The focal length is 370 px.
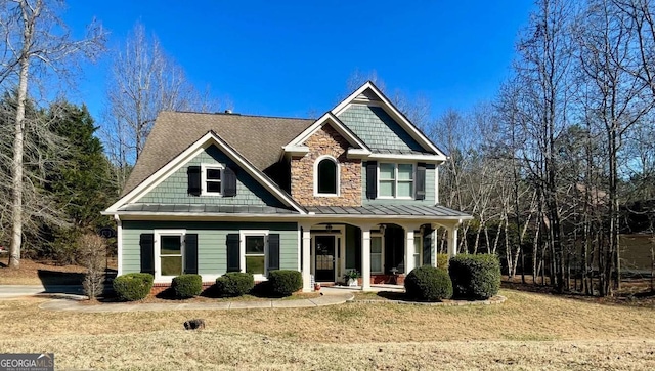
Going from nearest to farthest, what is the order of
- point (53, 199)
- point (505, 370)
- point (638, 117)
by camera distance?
1. point (505, 370)
2. point (638, 117)
3. point (53, 199)

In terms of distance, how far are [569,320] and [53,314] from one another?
48.4 ft

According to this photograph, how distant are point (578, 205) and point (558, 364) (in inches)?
617

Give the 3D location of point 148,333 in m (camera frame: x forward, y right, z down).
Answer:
(7.91, -3.78, 3.13)

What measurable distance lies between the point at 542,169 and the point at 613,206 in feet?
12.3

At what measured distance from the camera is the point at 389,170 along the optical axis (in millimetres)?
16391

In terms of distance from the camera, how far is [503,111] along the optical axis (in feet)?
66.1

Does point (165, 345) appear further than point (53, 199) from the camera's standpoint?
No

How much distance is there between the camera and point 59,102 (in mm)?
20016

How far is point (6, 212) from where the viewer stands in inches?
759

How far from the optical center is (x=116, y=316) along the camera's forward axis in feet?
33.5

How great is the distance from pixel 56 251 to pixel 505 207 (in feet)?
91.9

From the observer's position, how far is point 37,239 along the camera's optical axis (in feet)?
73.7

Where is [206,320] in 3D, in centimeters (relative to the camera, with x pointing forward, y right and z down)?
(976, -316, 351)

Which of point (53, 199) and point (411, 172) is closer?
point (411, 172)

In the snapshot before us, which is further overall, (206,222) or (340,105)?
(340,105)

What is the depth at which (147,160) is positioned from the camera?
15.6 metres

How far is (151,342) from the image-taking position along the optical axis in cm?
677

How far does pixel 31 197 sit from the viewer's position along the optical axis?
63.4 ft

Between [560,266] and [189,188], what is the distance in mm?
16919

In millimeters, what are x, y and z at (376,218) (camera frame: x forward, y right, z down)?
(14156, 1839, 1258)

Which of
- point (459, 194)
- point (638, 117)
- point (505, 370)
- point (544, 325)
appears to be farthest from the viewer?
point (459, 194)

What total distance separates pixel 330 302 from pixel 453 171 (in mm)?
17932
